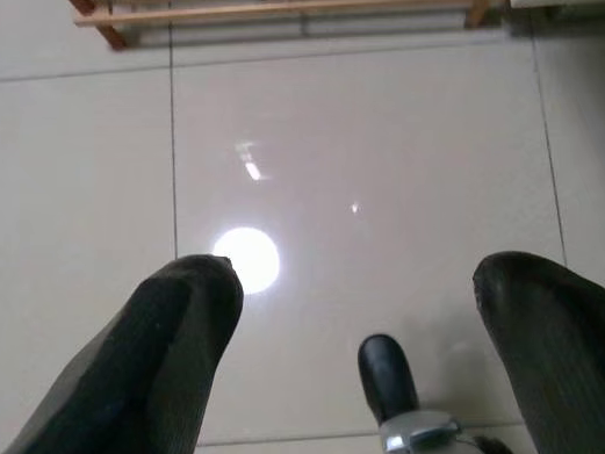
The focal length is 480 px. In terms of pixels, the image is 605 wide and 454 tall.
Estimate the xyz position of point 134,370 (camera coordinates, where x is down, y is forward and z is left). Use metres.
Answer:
(0.018, 0.062, 0.022)

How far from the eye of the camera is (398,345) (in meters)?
0.600

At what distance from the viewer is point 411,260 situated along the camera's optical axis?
0.688 metres

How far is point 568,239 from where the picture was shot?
68.9 centimetres

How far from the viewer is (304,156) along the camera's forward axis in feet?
2.356

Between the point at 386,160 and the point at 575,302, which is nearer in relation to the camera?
the point at 575,302

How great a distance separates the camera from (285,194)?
71.5 centimetres

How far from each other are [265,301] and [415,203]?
264 mm

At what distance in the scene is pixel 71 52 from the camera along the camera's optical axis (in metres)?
0.748

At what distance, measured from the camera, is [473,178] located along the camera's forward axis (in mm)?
699

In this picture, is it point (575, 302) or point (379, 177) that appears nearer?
point (575, 302)

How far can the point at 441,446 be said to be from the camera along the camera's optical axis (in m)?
0.320

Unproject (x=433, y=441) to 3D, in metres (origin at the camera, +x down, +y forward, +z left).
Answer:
(0.150, 0.327, -0.092)

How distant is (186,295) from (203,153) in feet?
2.245

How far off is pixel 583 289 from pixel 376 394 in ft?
1.718

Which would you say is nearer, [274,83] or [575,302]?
[575,302]

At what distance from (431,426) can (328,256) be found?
379 millimetres

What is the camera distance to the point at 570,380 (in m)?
0.069

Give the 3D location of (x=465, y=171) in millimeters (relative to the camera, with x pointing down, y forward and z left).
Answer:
(-84, 701, -245)

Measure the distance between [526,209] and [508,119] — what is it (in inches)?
5.62

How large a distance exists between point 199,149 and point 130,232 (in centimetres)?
16.3
